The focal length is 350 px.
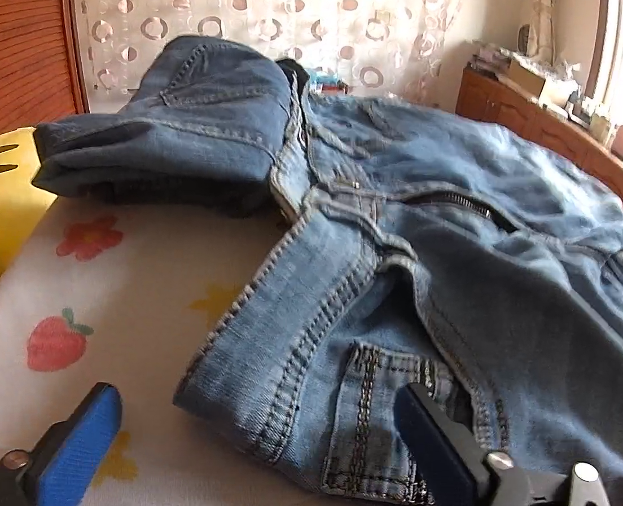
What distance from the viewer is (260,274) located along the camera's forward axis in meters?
0.110

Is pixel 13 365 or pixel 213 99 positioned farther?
pixel 213 99

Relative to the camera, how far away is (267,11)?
1590mm

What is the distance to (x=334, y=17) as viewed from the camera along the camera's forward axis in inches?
65.12

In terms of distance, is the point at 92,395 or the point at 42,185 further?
the point at 42,185

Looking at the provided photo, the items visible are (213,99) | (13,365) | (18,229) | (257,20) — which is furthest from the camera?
(257,20)

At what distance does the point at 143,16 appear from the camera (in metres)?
1.464

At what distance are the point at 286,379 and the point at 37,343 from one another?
0.117 metres

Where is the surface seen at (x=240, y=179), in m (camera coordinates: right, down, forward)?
(-0.035, -0.038, 0.172)

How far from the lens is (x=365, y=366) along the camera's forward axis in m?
0.127

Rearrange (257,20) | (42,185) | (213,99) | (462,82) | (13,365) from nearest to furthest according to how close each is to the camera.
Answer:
(13,365) < (42,185) < (213,99) < (257,20) < (462,82)

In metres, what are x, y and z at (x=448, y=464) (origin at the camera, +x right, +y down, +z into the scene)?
(0.037, 0.052, 0.072)

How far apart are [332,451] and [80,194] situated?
0.617ft

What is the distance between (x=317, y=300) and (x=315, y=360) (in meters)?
0.022

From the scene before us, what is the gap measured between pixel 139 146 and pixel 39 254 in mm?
91

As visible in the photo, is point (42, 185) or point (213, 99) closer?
point (42, 185)

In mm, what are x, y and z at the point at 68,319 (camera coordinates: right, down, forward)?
(-112, 29, 132)

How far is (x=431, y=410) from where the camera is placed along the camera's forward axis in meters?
0.090

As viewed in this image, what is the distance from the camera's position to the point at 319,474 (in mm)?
95

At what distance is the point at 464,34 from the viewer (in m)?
1.714

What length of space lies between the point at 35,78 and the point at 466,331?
42.45 inches

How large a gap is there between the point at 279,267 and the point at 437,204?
0.135 metres

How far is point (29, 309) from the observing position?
0.131 metres
